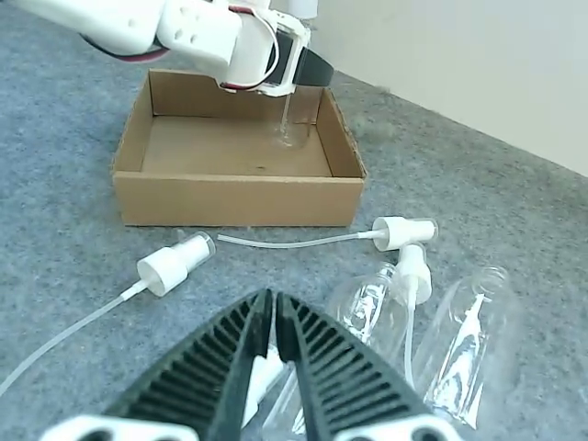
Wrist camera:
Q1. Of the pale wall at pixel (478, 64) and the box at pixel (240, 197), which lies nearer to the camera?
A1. box

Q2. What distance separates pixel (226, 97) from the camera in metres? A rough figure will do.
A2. 0.36

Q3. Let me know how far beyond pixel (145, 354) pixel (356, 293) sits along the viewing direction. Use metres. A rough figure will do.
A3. 0.05

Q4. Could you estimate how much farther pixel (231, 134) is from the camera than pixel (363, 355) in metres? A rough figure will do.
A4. 0.26

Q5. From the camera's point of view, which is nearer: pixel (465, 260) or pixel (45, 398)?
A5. pixel (45, 398)

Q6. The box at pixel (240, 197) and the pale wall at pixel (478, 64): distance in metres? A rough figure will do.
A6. 0.29

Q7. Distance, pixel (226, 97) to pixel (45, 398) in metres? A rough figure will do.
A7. 0.26

